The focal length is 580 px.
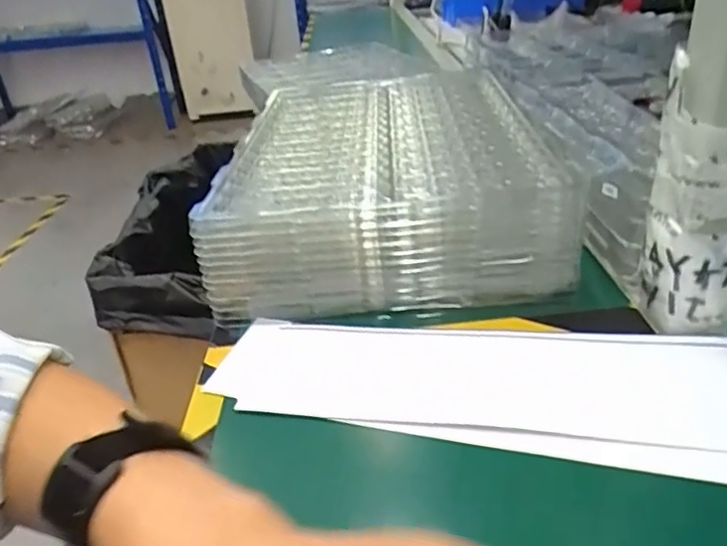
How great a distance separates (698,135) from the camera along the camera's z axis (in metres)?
0.318

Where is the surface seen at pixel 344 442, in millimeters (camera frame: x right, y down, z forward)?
(-11, 97, 335)

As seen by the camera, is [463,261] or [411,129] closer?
[463,261]

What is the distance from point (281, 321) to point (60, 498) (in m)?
0.214

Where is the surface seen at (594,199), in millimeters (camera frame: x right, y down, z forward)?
(178, -57, 450)

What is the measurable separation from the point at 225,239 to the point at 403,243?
12.1 cm

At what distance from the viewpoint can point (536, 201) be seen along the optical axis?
37.6cm

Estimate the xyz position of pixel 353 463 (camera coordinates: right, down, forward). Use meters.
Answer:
(-0.006, 0.109, 0.336)

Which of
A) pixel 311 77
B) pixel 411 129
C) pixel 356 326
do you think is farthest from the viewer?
pixel 311 77

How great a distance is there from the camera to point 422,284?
1.357 feet

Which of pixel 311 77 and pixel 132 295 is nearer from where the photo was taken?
pixel 132 295

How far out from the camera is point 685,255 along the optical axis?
34.2 centimetres

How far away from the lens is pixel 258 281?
16.32 inches

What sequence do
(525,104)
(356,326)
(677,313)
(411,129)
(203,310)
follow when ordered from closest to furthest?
1. (677,313)
2. (356,326)
3. (411,129)
4. (525,104)
5. (203,310)

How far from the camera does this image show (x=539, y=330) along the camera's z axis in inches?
15.47

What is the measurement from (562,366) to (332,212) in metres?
0.185

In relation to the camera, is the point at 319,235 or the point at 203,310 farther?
the point at 203,310

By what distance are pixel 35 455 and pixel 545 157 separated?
0.376m

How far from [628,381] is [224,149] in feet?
3.537

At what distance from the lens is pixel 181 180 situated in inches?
44.99

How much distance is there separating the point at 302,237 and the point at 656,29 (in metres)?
0.818

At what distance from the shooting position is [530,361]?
0.394 metres

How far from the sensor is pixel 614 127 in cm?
54.5
